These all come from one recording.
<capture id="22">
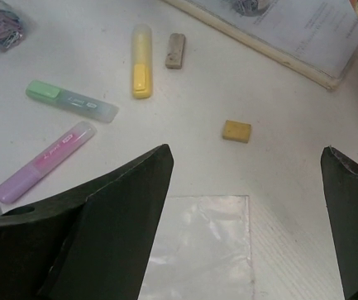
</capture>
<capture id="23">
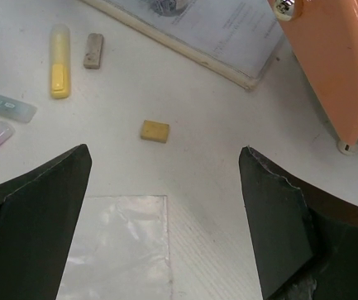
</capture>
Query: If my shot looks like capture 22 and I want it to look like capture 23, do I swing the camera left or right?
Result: right
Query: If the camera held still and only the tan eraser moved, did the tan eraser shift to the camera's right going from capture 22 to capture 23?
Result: no
